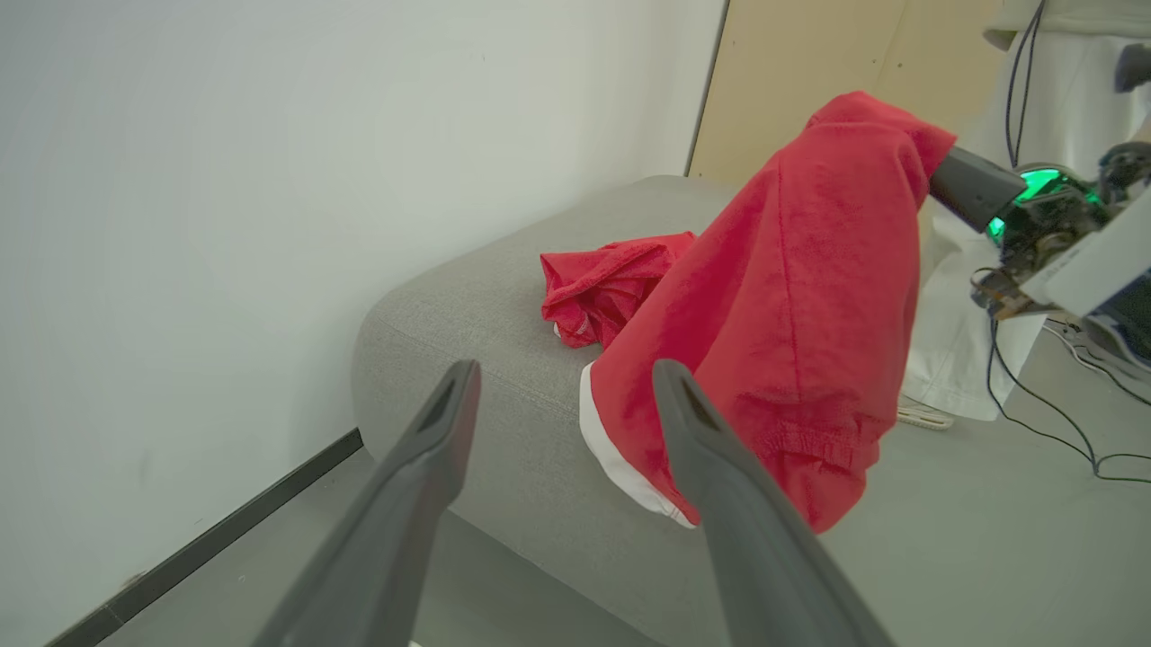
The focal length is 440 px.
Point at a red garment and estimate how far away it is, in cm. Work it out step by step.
Position in the image: (780, 306)
Edge pixels: (705, 232), (897, 392)
Size in the image = sqrt((897 - 705)^2 + (392 - 232)^2) = 250 px
True size ≈ 12.4 cm
Distance = focal length * true size / size in the image = 440 * 12.4 / 250 = 21.8 cm
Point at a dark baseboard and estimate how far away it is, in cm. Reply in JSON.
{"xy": [165, 576], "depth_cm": 50.2}
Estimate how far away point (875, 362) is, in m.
0.201
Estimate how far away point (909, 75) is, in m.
1.410
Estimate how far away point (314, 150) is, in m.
0.502
